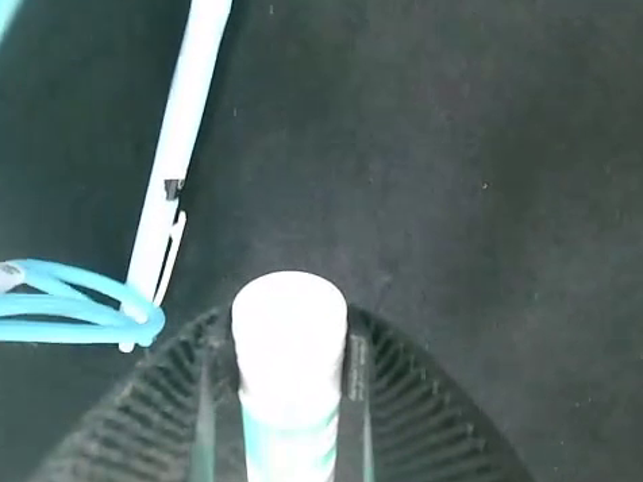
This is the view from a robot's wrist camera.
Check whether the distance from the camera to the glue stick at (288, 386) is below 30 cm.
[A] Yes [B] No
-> A
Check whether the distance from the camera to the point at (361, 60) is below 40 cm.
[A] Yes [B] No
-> A
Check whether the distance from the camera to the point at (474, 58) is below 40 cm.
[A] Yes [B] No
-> A
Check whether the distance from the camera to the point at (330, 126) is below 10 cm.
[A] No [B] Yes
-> A
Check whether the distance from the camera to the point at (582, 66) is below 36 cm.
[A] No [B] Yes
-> B
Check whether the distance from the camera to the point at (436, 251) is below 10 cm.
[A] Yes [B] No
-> B
